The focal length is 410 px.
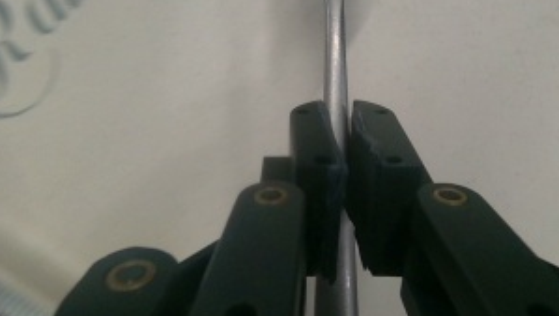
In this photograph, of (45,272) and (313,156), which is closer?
(313,156)

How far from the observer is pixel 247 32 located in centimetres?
13.9

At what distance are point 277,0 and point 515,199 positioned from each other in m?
0.110

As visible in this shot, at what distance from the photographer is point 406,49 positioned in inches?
5.71

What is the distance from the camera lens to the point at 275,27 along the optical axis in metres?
0.141

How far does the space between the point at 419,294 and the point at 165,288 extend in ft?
0.162

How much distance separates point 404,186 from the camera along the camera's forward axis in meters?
0.082

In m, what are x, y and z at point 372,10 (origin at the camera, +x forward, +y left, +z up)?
(0.146, -0.034, 0.053)

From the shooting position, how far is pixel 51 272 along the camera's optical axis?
0.119 m

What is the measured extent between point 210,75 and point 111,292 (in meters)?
0.088

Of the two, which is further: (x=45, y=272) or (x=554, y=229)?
(x=554, y=229)

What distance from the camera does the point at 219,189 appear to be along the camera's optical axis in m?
0.129

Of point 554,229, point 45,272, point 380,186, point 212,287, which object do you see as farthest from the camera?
point 554,229

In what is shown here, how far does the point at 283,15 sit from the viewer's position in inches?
5.58

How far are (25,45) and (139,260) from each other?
9.8 centimetres

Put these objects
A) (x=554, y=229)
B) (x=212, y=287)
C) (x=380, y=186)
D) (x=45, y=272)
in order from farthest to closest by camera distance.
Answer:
1. (x=554, y=229)
2. (x=45, y=272)
3. (x=380, y=186)
4. (x=212, y=287)

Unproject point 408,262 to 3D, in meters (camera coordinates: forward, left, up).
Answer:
(0.084, -0.028, -0.022)

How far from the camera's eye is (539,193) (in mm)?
141

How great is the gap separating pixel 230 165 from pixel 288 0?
61 millimetres

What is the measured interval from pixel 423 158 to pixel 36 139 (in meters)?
0.123

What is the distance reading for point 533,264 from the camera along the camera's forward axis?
0.060 m

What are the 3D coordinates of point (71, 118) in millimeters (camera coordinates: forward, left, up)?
(128, 63, 12)

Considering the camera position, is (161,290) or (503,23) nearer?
(161,290)
